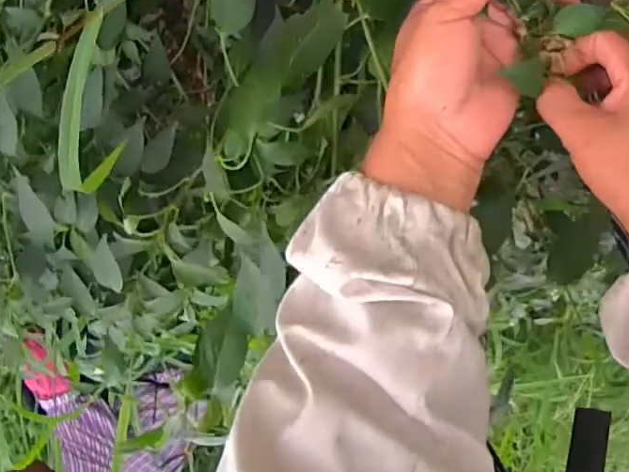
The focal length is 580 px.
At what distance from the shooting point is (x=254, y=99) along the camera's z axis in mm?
332

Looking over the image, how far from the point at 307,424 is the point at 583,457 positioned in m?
0.26

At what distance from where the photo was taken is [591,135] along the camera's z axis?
0.28m

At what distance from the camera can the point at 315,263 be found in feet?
0.96

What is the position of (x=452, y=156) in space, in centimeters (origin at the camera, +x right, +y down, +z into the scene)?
(7.2, -4.2, 29.6)

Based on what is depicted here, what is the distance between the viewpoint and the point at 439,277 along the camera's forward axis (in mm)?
288

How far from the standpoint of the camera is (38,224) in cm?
39.6

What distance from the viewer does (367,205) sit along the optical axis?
0.30 metres

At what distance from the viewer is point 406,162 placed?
0.29 meters

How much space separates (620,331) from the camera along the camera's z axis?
299 mm

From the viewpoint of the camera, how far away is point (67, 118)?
264 mm

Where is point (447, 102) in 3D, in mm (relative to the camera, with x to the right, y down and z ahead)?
(68, -69, 289)

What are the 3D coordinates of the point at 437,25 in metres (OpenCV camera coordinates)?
(0.060, -0.109, 0.283)
